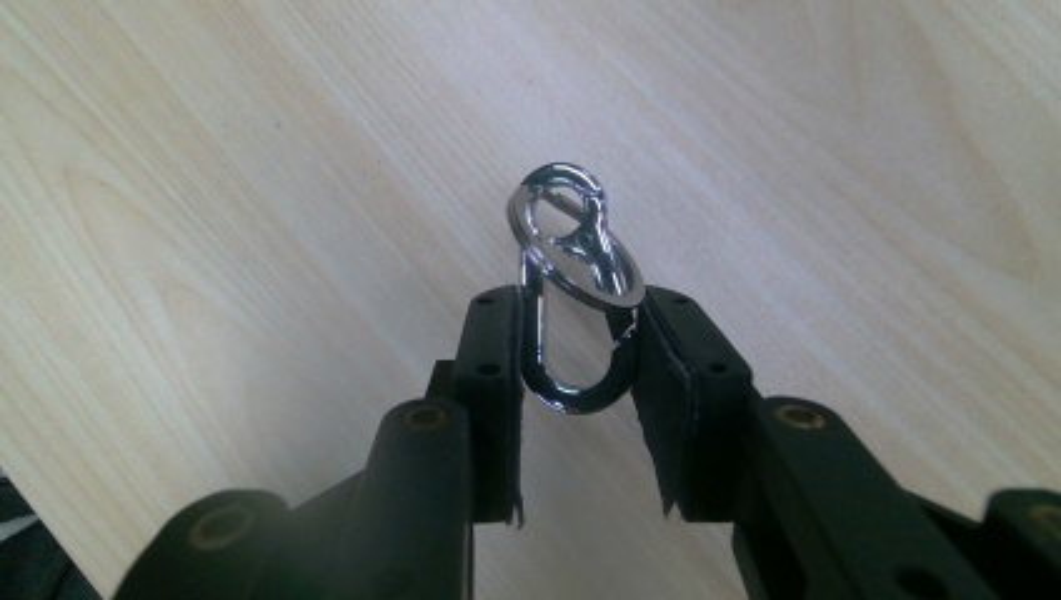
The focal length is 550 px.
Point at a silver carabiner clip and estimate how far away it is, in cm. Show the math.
Pixel: (584, 261)
Opposite edges: (569, 167), (590, 411)
Size in pixels = sqrt((590 - 569)^2 + (411 - 167)^2) = 245 px
Physical size: about 4.8 cm
Depth = focal length * physical size / size in pixels = 550 * 4.8 / 245 = 10.8 cm
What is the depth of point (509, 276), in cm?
14.0
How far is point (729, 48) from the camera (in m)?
0.135
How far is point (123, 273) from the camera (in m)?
0.151
